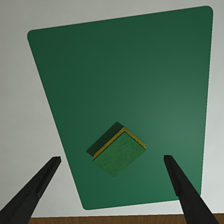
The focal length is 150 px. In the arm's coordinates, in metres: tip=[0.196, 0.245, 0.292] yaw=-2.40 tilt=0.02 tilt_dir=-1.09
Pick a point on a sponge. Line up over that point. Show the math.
Sponge: pixel (119, 152)
Going straight down, the gripper lands at: (119, 94)
Gap right in the picture ≈ -0.002 m
Gap up in the picture ≈ -0.123 m
Picture right, in the arm's axes = (cos(yaw), sin(yaw)) = (cos(-2.40), sin(-2.40)) = (-0.737, -0.675)
Picture up, in the arm's axes = (-sin(yaw), cos(yaw)) = (0.675, -0.737)
Move = gap right × picture right + gap up × picture up = -0.002 × (-0.737, -0.675) + (-0.123) × (0.675, -0.737) = (-0.082, 0.092) m
Target = tip + move = (0.196, 0.245) + (-0.082, 0.092) = (0.114, 0.337) m
Length of the move = √((-0.082)² + 0.092²) = 0.123 m
Lined up already (within 0.02 m)? 0.123 ≥ 0.02, so no
